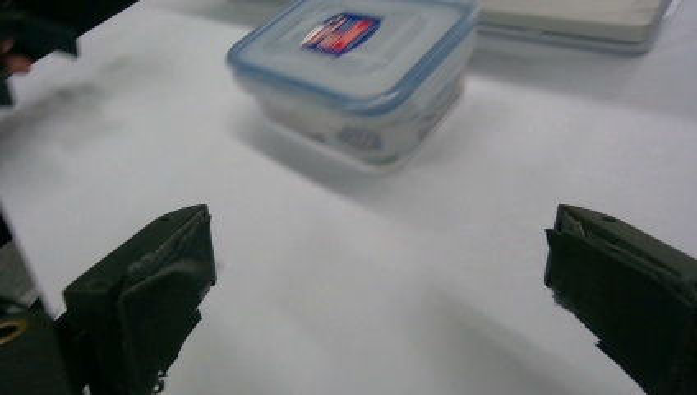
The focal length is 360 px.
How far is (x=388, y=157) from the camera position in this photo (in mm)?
183

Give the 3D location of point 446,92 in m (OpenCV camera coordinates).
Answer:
(0.052, -0.055, 0.188)

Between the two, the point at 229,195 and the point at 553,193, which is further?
the point at 229,195

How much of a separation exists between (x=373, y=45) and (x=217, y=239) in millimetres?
130

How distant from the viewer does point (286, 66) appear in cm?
18.2

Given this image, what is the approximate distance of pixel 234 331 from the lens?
16.0 centimetres

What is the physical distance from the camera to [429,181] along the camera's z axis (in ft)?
0.594

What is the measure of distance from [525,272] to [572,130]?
3.27 inches

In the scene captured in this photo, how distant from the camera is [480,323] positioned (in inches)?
5.34

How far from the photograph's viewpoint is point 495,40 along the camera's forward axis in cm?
23.5

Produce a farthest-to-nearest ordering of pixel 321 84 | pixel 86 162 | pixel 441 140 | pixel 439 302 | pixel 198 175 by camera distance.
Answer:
pixel 86 162
pixel 198 175
pixel 441 140
pixel 321 84
pixel 439 302

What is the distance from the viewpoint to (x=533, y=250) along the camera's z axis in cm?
14.7

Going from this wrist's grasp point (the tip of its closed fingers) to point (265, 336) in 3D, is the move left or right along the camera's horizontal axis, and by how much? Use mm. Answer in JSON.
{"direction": "left", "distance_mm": 45}

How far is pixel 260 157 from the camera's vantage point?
225 mm

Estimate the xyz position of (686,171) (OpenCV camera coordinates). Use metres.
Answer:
(0.143, -0.011, 0.150)

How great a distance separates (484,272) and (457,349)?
0.033m

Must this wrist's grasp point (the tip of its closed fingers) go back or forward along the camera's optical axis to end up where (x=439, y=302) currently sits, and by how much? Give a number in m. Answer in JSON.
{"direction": "forward", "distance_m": 0.032}

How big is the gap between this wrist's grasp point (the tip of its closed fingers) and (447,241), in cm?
6.0

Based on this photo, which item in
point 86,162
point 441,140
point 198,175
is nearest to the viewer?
point 441,140

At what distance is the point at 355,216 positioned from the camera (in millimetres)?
180

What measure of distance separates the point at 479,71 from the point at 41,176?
0.330 metres

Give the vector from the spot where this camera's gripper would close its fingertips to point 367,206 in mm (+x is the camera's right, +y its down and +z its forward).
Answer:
(1, -2, 69)

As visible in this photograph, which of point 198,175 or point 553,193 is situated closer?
point 553,193

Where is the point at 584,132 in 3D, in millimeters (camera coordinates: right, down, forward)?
(116, -32, 175)

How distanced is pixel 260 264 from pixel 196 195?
0.073 metres

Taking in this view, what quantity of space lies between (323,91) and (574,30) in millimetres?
157
